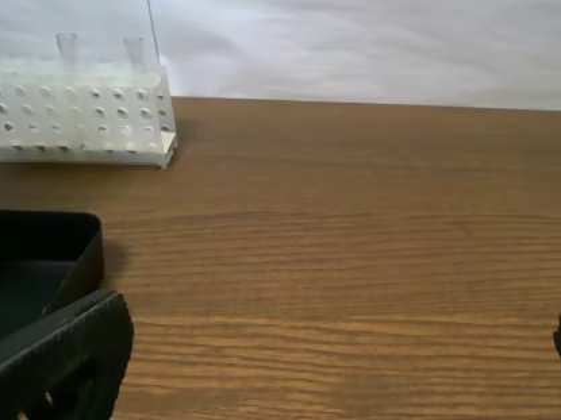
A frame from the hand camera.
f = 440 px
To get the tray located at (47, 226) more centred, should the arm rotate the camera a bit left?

yes

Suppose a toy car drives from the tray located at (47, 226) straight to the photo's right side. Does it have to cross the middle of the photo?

yes

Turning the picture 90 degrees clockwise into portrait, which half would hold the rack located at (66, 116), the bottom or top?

top

